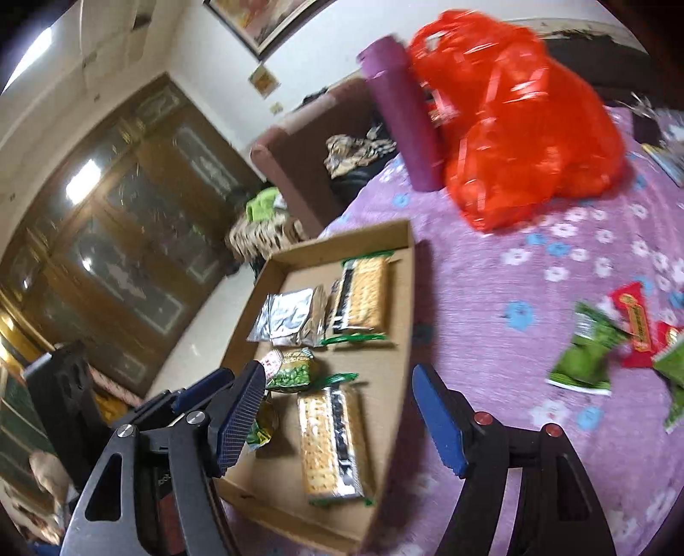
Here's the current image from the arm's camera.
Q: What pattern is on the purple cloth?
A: White and blue flowers
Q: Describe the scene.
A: A gripper reaches over a shallow cardboard box holding several wrapped snacks, set on a flower-patterned cloth. A purple bottle, a bright red-orange plastic bag and some small green and red packets are also on the cloth. Behind them are a brown chair and dark wooden doors with glass panels.
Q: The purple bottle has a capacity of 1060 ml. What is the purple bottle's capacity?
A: 1060 ml
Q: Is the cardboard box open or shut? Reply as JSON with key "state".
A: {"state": "open"}
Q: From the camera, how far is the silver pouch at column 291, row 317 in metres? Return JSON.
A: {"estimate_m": 0.274}
